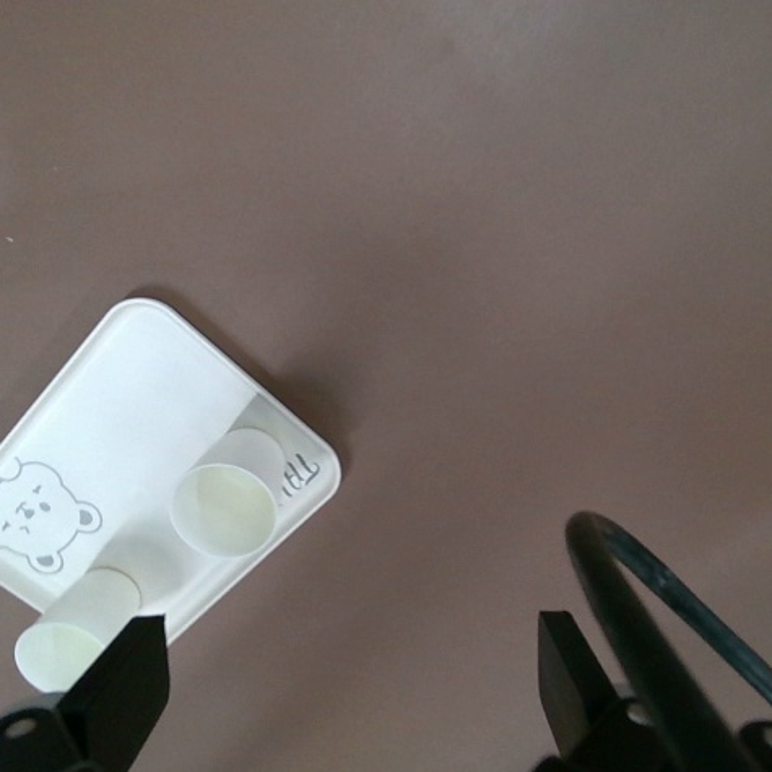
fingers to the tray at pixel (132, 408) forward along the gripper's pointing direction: 34 cm
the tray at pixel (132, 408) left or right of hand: Left
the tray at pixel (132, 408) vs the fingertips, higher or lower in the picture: Higher
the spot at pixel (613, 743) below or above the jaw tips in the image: Below
